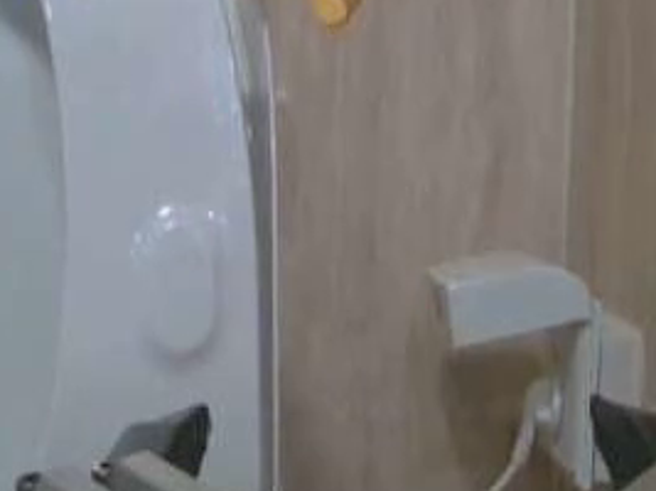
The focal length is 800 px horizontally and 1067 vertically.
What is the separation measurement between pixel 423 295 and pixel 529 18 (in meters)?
0.22

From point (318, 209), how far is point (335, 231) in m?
0.02

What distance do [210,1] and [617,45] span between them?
43.3cm

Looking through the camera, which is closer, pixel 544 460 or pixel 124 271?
pixel 124 271

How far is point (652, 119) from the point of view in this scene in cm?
61.0

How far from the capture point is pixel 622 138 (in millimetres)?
650

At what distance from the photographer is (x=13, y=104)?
0.41m

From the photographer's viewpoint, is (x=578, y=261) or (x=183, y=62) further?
(x=578, y=261)

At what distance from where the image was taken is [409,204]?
72.1 cm

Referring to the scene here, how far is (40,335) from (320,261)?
0.35 metres

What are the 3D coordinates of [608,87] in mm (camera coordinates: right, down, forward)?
(242, -103, 670)

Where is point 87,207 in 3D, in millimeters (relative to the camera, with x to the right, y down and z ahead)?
(-96, -12, 325)

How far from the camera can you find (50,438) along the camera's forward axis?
0.31 meters

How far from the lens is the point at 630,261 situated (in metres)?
0.64

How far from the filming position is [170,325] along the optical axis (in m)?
0.32

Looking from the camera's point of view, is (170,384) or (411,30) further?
(411,30)

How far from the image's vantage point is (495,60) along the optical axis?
0.73 metres

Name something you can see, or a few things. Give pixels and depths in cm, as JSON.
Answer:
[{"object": "lid", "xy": [160, 148], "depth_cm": 33.0}]
